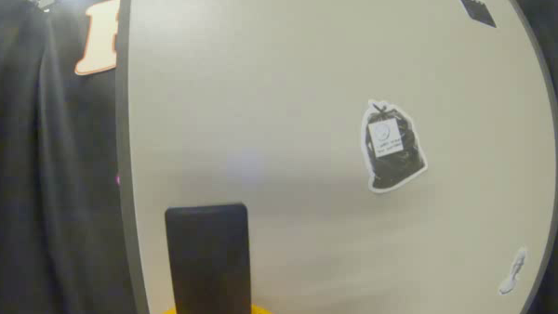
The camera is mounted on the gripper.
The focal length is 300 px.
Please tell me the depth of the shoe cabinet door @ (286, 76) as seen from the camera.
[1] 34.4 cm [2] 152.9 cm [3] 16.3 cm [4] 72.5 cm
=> [3]
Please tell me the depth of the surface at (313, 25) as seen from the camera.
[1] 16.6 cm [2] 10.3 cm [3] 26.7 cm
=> [1]
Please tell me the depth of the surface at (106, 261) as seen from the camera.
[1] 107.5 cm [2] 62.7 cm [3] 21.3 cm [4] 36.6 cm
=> [2]
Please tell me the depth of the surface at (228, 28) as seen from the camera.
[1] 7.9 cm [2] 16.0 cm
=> [2]
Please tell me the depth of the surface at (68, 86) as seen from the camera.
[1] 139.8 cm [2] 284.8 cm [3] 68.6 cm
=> [3]
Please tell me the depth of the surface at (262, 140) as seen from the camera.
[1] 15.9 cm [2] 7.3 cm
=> [1]
